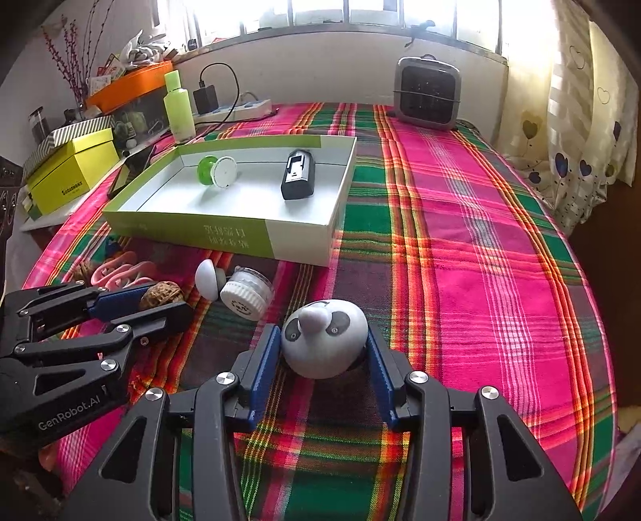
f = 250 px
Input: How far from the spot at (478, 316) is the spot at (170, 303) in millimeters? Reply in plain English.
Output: Straight-line distance, the spot at (170, 303) to the spot at (478, 316): 182 mm.
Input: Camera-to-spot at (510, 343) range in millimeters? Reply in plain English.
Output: From the viewpoint of this photo, the spot at (510, 343) is 113 mm away.
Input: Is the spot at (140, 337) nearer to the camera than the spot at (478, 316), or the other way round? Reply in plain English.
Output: Of the spot at (478, 316) and the spot at (140, 337), the lower depth value goes to the spot at (140, 337).
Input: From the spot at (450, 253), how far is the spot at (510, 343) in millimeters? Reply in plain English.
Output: The estimated distance from the spot at (510, 343) to the spot at (450, 253) is 78 mm.
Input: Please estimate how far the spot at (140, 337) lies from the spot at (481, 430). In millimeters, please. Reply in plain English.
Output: As the crow flies, the spot at (140, 337) to the spot at (481, 430) is 142 mm.
